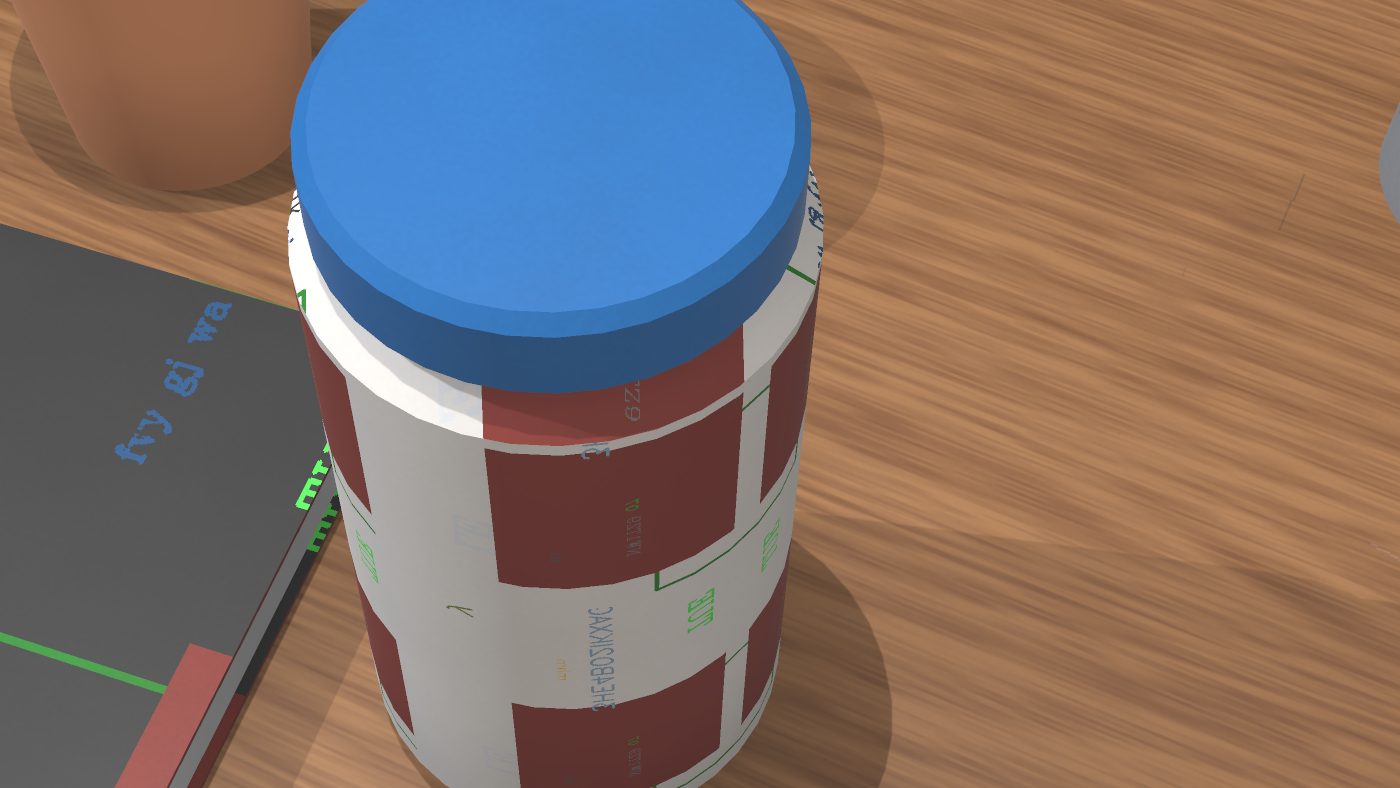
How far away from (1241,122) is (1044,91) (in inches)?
1.55

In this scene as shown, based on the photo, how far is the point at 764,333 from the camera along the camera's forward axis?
10.58 inches

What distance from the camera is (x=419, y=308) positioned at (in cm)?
24.9

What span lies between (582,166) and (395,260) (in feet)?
0.081

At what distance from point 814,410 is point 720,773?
0.240ft

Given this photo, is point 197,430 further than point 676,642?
Yes

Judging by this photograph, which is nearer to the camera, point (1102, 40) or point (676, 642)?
point (676, 642)

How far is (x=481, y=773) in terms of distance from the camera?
0.344 m

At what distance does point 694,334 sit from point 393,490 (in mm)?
50

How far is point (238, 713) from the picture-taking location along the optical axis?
1.209 feet

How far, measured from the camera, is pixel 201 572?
0.367m

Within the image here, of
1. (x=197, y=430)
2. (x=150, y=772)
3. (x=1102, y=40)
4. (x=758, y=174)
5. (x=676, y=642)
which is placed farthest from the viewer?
(x=1102, y=40)

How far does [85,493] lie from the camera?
14.74 inches

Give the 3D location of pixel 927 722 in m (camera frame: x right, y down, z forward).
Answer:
(0.038, 0.054, 0.371)

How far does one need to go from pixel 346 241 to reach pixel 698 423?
47 mm

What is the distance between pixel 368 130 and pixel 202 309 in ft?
0.473

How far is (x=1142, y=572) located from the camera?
0.388 m

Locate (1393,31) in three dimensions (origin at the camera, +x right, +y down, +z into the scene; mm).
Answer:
(142, -74, 460)

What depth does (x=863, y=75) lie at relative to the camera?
1.478 ft

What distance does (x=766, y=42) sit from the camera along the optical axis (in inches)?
10.65

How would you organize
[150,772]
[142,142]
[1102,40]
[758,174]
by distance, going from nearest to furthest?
[758,174]
[150,772]
[142,142]
[1102,40]

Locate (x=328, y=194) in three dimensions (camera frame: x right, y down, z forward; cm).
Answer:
(-4.2, -2.3, 25.6)
